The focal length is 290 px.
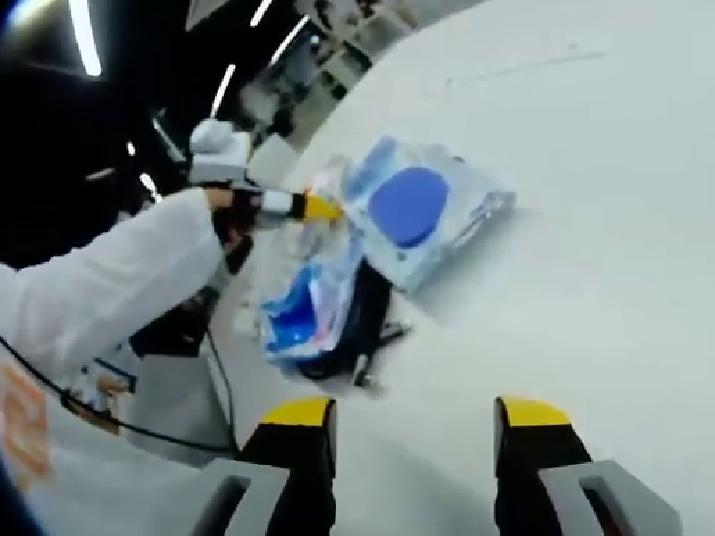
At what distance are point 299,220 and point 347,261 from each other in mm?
115

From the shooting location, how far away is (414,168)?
0.278 metres

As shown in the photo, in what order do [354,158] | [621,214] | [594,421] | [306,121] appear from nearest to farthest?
[594,421], [621,214], [354,158], [306,121]

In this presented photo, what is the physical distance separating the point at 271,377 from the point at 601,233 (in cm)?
34.7

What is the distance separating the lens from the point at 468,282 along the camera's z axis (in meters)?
0.185

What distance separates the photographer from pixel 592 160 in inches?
5.76

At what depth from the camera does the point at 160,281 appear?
26.3cm

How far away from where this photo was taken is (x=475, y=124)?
0.264 m

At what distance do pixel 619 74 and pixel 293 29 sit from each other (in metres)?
4.528

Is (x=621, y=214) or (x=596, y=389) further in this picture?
(x=621, y=214)

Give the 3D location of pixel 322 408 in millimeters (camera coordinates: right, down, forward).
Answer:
(-14, 50, 97)

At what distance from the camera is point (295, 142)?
395.5 centimetres

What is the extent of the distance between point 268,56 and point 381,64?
3875 millimetres

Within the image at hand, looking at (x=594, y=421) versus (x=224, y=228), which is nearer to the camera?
(x=594, y=421)

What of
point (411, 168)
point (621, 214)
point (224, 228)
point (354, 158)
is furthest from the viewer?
point (354, 158)

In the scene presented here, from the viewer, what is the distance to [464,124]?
27.9 centimetres

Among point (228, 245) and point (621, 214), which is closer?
point (621, 214)

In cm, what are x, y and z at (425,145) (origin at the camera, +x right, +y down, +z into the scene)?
(6.8, -13.0, 28.4)

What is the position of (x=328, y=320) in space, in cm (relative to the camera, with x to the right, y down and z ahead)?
(-2.1, 3.7, 20.9)

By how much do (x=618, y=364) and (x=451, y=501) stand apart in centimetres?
11.5

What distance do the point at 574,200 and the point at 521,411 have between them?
5.66 inches

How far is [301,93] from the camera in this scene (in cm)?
381.2

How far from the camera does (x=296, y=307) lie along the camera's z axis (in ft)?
0.848
